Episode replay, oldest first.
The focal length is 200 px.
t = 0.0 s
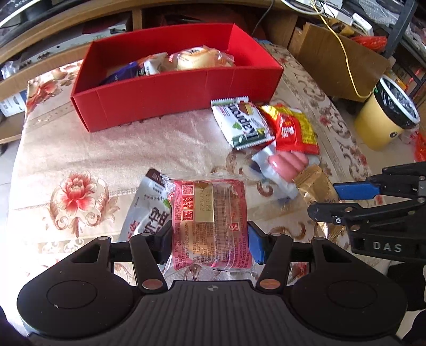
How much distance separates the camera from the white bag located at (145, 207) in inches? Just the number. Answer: 7.2
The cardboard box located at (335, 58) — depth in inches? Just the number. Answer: 16.8
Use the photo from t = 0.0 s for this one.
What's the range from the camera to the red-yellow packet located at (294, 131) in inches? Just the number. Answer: 9.6
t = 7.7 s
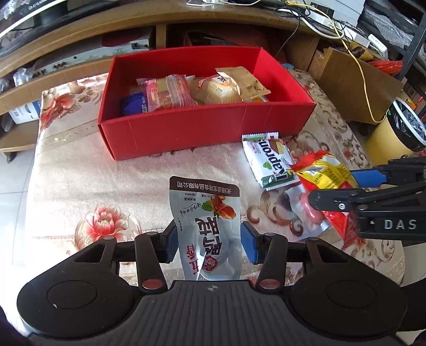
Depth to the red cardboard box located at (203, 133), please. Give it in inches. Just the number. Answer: 9.5
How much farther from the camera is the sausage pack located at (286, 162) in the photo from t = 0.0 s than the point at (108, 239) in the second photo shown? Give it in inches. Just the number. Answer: 5.7
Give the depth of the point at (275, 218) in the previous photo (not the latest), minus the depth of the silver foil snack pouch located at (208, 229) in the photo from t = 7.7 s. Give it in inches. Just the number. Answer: 2.7
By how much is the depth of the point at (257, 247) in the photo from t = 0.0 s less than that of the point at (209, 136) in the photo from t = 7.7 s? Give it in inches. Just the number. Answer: 5.5
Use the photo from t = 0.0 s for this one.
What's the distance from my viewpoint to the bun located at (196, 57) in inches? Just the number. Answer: 10.4
